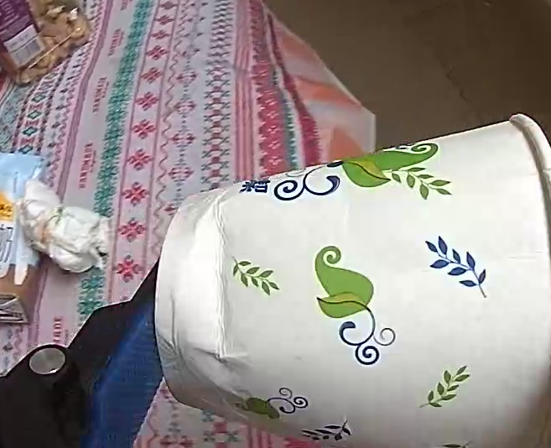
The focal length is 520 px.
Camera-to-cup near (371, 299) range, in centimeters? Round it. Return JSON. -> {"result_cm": 9}
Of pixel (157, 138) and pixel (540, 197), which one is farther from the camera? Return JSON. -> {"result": "pixel (157, 138)"}
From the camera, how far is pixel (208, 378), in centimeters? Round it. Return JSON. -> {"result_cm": 10}
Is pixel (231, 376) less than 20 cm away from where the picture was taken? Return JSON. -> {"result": true}
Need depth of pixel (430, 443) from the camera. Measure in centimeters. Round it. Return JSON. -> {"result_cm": 9}
